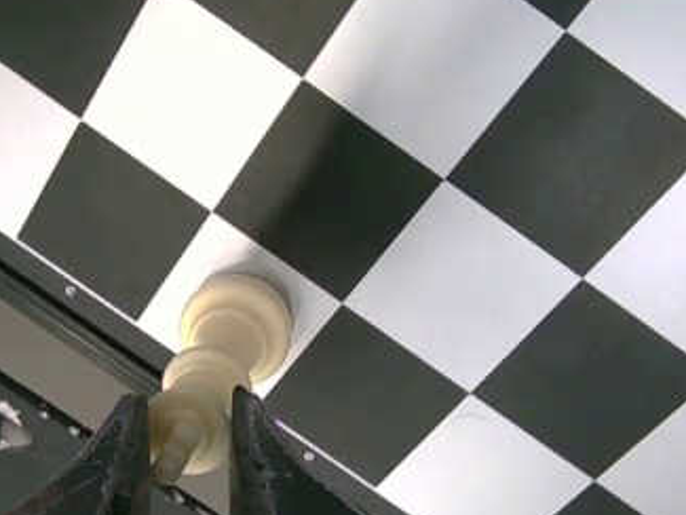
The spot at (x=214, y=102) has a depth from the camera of 0.174 m.
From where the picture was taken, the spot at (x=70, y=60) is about 0.174 m away.
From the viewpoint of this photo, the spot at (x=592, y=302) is 0.181 m away.
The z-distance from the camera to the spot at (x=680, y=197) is 0.172 m.
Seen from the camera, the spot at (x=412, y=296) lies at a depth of 0.185 m.
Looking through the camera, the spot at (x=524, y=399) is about 0.190 m away.
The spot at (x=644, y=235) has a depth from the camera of 0.176 m.
